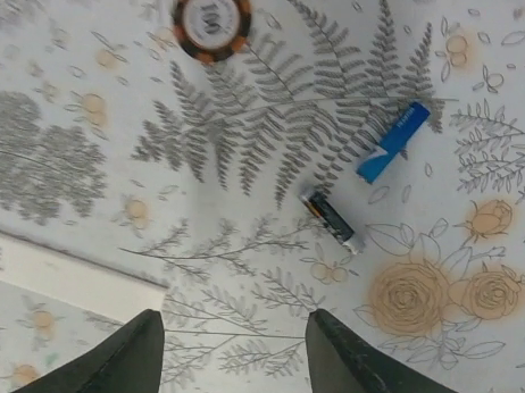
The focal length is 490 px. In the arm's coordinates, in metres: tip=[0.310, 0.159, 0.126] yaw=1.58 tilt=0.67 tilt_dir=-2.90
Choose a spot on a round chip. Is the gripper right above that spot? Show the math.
Round chip: at (210, 16)
Spot straight below the gripper: (276, 245)
Error right in the picture ≈ -0.033 m
Error up in the picture ≈ 0.113 m
Picture right, in the arm's axes = (cos(yaw), sin(yaw)) = (cos(1.58), sin(1.58)) = (-0.009, 1.000)
Picture up, in the arm's axes = (-sin(yaw), cos(yaw)) = (-1.000, -0.009)
Move = error right × picture right + error up × picture up = -0.033 × (-0.009, 1.000) + 0.113 × (-1.000, -0.009) = (-0.113, -0.034) m
New position = tip + move = (0.310, 0.159) + (-0.113, -0.034) = (0.197, 0.125) m
Distance to move = √((-0.113)² + (-0.034)²) = 0.118 m
Lined up (within 0.02 m)? 0.118 ≥ 0.02, so no
